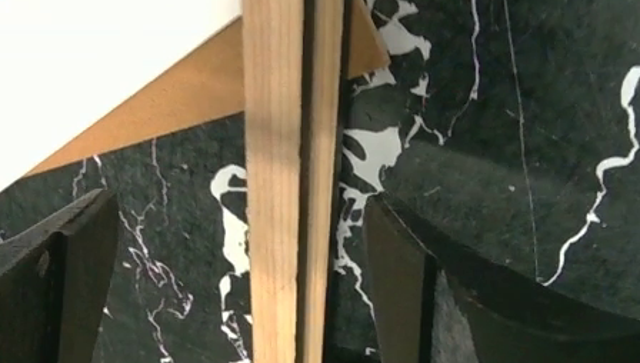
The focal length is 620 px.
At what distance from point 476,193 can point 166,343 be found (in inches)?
6.86

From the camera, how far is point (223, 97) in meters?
0.182

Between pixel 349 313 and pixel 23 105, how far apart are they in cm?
14.0

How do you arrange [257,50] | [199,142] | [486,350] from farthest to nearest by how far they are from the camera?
[199,142], [257,50], [486,350]

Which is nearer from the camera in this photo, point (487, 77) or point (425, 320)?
point (425, 320)

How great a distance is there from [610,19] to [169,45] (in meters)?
0.115

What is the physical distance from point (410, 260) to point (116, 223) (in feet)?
0.245

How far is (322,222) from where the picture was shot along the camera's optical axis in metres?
0.184

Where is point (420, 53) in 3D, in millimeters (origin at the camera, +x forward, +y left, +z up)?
(156, -25, 32)

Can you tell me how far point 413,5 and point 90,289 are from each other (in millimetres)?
98

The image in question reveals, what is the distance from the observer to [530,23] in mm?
142

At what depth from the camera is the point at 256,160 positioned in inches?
6.35

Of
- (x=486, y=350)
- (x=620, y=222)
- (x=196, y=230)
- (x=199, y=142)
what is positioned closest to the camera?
(x=486, y=350)

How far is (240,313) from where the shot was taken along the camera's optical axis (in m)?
0.249

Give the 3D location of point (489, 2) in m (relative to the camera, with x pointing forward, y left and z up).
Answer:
(0.142, -0.038, 0.041)

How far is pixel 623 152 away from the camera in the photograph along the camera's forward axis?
0.152 metres

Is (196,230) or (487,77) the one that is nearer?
(487,77)

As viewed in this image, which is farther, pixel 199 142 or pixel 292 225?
pixel 199 142

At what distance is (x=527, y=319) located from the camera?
0.243 feet

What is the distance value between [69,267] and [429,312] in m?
0.062

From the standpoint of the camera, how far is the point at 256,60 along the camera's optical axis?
14.3 centimetres

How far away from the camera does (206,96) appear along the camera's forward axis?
0.604 ft

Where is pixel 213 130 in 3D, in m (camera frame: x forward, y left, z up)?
(0.197, 0.035, 0.016)
